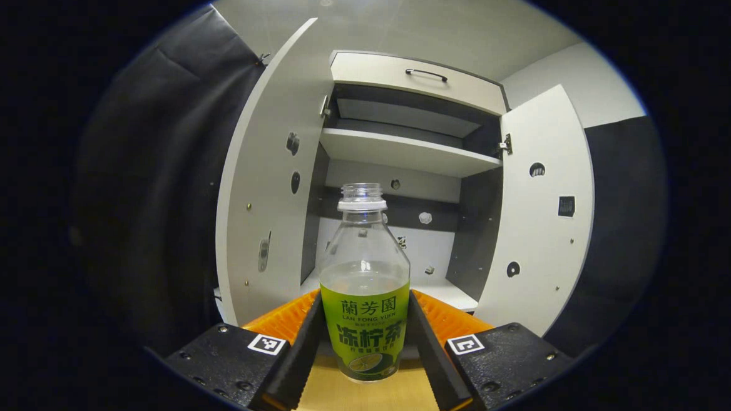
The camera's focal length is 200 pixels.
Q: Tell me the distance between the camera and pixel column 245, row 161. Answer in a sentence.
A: The depth is 16.2 cm.
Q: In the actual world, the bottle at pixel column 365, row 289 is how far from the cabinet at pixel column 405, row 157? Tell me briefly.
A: Around 48.8 cm.
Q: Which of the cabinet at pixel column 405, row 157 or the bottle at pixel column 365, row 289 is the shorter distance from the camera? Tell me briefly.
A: The bottle, I think.
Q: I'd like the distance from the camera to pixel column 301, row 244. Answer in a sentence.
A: It's about 38.7 cm away.
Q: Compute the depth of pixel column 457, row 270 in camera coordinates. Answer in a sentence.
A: I'd estimate 58.3 cm.
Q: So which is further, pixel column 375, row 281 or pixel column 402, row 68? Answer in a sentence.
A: The more distant is pixel column 402, row 68.
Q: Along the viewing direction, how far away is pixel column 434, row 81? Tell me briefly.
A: Estimated at 39.7 cm.
